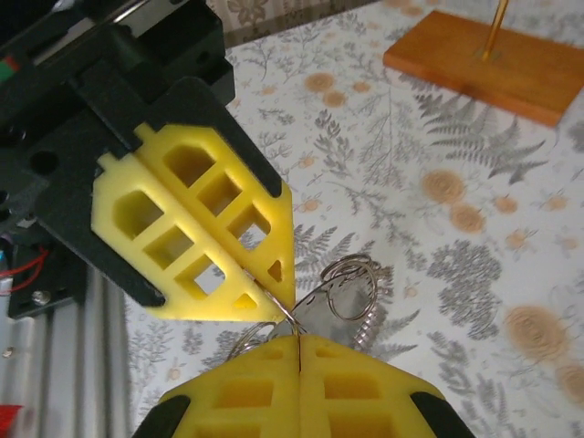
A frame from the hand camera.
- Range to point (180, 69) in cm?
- The depth is 11.8 centimeters.
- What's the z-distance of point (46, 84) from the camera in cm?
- Maybe 8.2 centimeters.
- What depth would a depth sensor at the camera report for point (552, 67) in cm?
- 39.3 centimeters.
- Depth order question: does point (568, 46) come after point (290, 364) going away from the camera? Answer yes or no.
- Yes
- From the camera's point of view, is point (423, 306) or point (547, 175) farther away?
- Farther: point (547, 175)
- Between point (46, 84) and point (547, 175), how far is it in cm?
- Roughly 39.3 centimeters.
